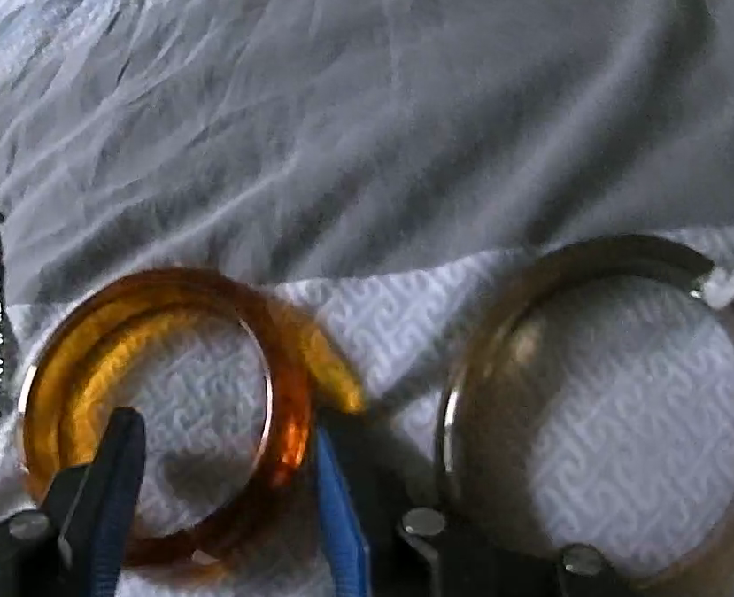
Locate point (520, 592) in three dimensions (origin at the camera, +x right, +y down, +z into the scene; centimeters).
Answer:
(2.6, 4.3, 7.2)

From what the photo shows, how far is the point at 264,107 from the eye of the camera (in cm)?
15.8

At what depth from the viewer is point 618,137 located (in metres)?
0.122

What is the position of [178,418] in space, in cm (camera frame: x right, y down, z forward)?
(-4.3, 2.8, 11.8)

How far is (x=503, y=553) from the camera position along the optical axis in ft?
0.265

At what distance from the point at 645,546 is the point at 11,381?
6.64 inches

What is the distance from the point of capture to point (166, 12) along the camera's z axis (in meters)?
0.211

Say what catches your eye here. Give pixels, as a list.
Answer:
- grey-brown bangle (605,248)
- amber bangle (95,345)

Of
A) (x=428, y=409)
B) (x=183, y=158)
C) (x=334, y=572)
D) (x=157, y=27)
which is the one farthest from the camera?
(x=157, y=27)

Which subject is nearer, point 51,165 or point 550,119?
point 550,119

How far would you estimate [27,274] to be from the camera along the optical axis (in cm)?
15.5

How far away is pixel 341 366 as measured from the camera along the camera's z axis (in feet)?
0.377

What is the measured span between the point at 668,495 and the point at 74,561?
103 mm

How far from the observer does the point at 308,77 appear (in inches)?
6.31

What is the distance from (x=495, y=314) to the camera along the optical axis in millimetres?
110

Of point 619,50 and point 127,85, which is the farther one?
point 127,85

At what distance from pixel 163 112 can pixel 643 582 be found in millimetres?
192

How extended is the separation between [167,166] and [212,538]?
11.2cm
